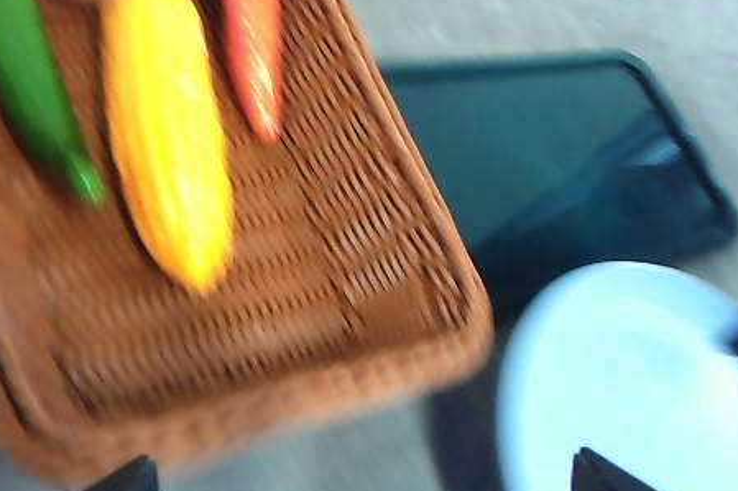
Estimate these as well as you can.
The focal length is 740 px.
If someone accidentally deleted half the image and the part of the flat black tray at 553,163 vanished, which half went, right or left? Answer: right
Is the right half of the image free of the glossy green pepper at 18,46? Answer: yes
